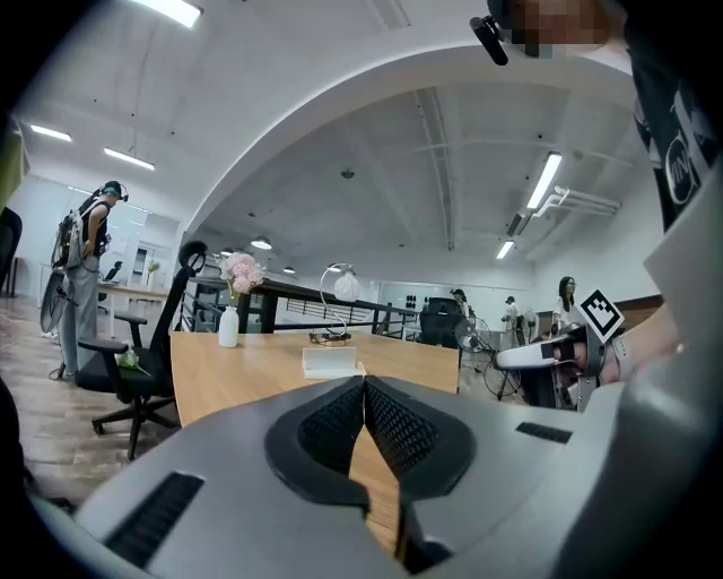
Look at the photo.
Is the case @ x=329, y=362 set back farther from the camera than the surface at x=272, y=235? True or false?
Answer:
False.
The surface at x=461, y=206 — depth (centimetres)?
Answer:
The camera is 330.1 cm from the surface at x=461, y=206.
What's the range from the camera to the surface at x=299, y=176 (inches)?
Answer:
About 115.5 in from the camera.
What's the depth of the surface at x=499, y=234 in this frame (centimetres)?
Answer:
Roughly 398.1 cm.
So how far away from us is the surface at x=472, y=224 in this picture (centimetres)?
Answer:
That's 388.0 cm.
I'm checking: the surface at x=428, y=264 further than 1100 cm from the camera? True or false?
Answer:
False.
